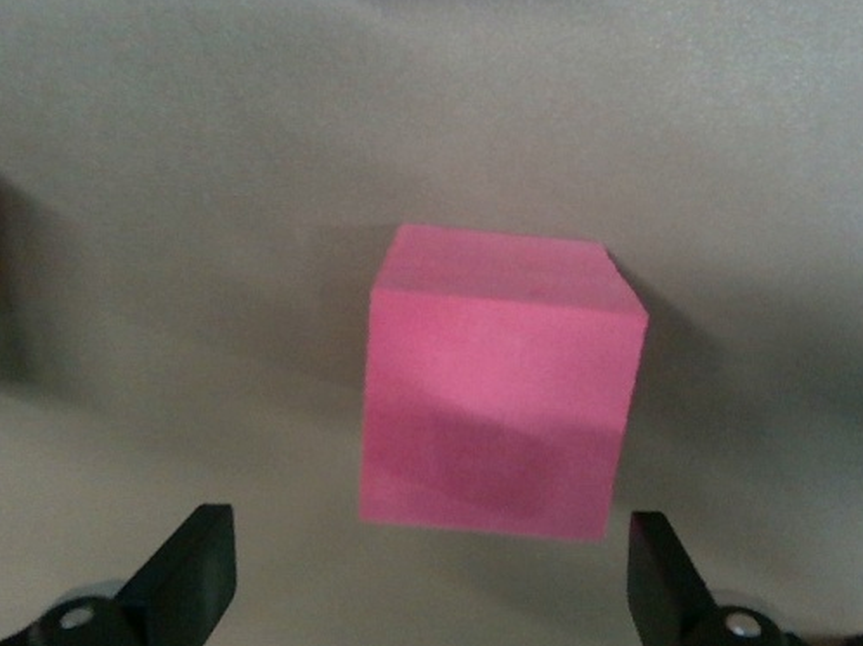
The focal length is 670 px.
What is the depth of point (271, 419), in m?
0.218
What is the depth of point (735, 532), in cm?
22.8
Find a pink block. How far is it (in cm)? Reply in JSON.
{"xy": [506, 336], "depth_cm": 14.2}
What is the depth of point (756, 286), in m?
0.200
